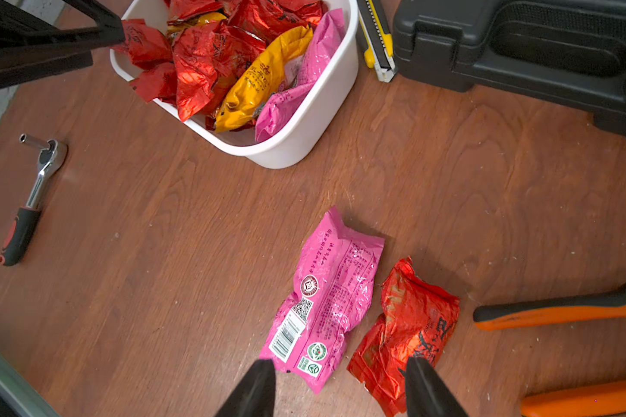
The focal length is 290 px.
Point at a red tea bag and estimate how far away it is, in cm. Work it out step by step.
Location: (414, 326)
Edges: (367, 389), (433, 286)
Apparent size = √((433 − 367)² + (389 − 286)²) = 122 px
True size ≈ 7.9 cm
Depth = focal length × true size / apparent size = 290 × 7.9 / 122 = 18.8 cm
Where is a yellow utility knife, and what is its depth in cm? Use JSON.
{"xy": [371, 10], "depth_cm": 28.5}
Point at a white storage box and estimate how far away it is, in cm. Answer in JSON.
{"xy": [284, 148], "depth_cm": 23.3}
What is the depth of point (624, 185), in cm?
20.9
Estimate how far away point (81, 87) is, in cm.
39.3
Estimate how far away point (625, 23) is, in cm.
18.1
